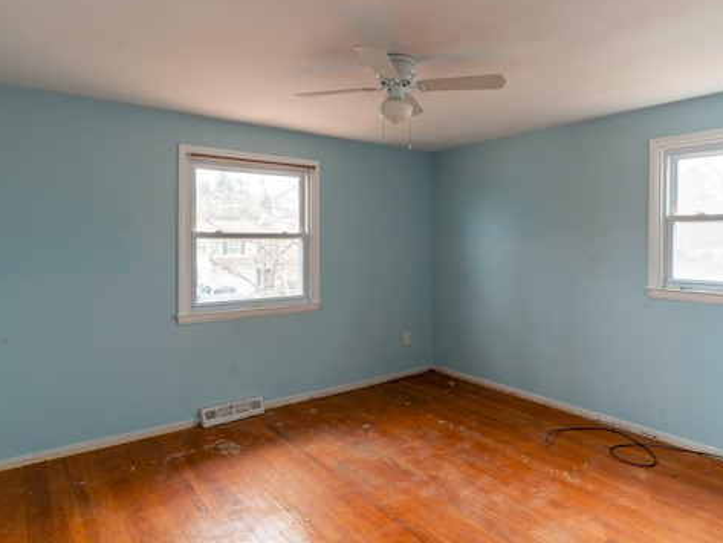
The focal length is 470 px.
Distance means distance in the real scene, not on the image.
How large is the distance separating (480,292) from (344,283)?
137 cm

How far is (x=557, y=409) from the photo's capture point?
397 centimetres

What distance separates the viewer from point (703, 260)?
317 centimetres

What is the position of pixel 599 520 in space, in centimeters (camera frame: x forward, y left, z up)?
(237, -123, -128)

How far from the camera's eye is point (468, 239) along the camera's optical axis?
480cm

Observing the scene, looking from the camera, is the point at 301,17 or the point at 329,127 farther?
the point at 329,127

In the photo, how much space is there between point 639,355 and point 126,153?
403cm

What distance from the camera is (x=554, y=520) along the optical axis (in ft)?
7.81

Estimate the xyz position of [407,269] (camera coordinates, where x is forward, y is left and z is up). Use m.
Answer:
(5.03, -0.50, 0.02)

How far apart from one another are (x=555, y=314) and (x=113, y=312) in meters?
3.48

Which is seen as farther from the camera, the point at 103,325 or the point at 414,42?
the point at 103,325

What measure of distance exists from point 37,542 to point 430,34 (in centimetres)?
302

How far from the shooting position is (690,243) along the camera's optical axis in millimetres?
3230

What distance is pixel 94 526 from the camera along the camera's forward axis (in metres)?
2.43

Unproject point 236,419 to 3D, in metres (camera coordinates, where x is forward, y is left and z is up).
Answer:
(3.83, 0.99, -1.18)

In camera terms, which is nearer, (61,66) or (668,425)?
(61,66)

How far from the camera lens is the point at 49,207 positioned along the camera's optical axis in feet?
10.4

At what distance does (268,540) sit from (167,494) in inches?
30.9

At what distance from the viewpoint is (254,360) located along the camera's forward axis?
4.04 metres

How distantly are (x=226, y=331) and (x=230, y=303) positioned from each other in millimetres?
225

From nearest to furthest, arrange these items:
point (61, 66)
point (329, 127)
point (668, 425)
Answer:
point (61, 66), point (668, 425), point (329, 127)

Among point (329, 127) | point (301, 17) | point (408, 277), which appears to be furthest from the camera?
point (408, 277)

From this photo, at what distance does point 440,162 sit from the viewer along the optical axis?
5061mm
